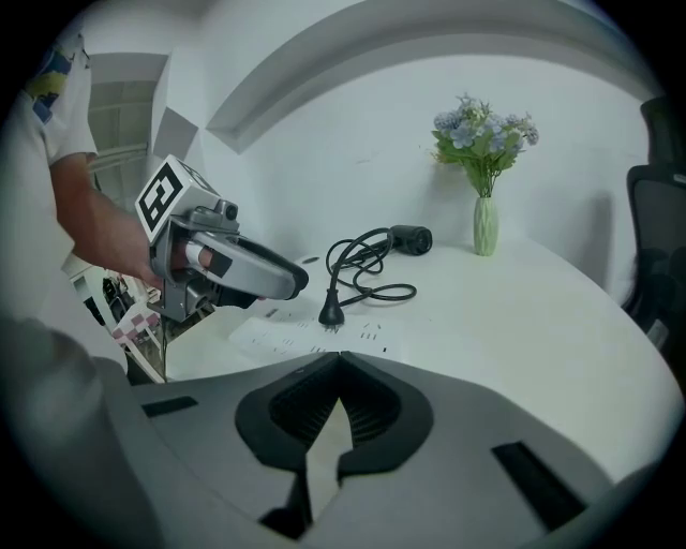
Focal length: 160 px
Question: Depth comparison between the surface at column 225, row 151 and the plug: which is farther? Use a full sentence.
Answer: Of the surface at column 225, row 151 and the plug, the camera is farther from the surface at column 225, row 151.

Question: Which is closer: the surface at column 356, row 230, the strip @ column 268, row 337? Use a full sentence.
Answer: Of the two, the surface at column 356, row 230 and the strip @ column 268, row 337, the one nearest the camera is the strip @ column 268, row 337.

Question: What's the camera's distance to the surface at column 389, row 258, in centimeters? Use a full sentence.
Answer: The distance between the lens and the surface at column 389, row 258 is 42.0cm.

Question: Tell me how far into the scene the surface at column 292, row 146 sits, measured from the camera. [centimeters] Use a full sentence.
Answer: The surface at column 292, row 146 appears at a camera distance of 52.2cm.

